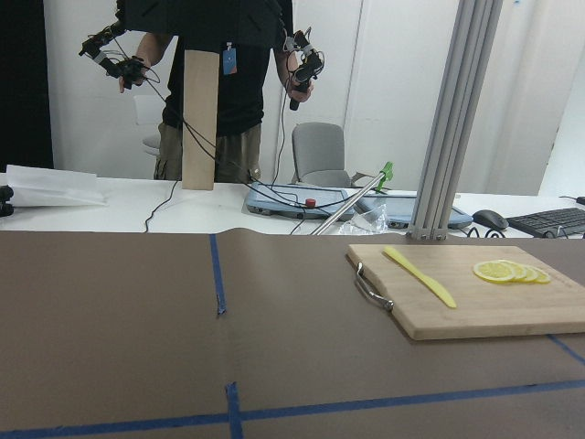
- Which is at less depth: the spot at column 166, row 142 or the spot at column 391, row 26?
= spot at column 166, row 142
- is the spot at column 376, row 112 further away than 1.1 meters from cam
= yes
- Estimate depth: the spot at column 26, row 365. [m] Leave out the unit.
= 0.39
- Camera-to-spot at column 406, row 28 range? [m] Leave out the unit.
= 2.47
- Depth-wise, the spot at column 549, row 377 or the spot at column 460, row 44: which comes first?
= spot at column 549, row 377
- Any idea how far the spot at column 26, row 365 is from the spot at column 166, row 142? [m] Leave out the unit.
= 1.30
